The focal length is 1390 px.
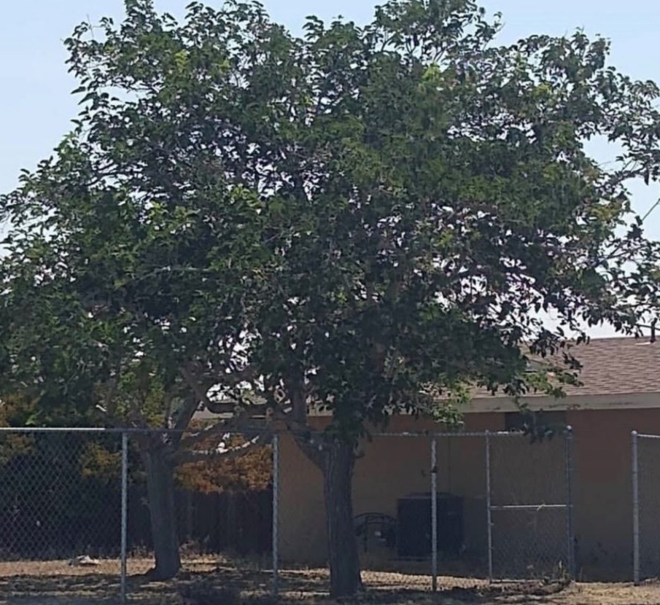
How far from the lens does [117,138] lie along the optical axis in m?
16.1

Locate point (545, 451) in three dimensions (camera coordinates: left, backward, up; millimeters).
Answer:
(-3437, -22192, -2374)

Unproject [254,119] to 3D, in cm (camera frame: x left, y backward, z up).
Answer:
(84, -1561, 205)

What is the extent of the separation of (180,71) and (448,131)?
310 centimetres

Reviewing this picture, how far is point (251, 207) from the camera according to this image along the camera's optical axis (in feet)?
47.7

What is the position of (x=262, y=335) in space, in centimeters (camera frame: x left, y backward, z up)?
(70, -1450, -34)

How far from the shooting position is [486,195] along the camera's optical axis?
14.7 metres

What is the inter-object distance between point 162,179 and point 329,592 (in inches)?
210

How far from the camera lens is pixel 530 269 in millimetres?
15539

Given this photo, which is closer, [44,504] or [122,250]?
[122,250]

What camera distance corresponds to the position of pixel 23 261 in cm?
1614

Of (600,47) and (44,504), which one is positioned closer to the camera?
(600,47)

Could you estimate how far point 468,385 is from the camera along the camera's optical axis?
18994 millimetres

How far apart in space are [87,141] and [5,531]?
396 inches

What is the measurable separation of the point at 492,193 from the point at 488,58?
2.60 meters

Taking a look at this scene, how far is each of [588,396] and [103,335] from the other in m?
8.05

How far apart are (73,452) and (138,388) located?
7236 millimetres

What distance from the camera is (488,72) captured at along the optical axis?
1645 centimetres

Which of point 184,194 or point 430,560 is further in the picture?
point 430,560

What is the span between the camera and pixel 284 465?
24.4 m

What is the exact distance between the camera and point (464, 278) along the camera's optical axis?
618 inches
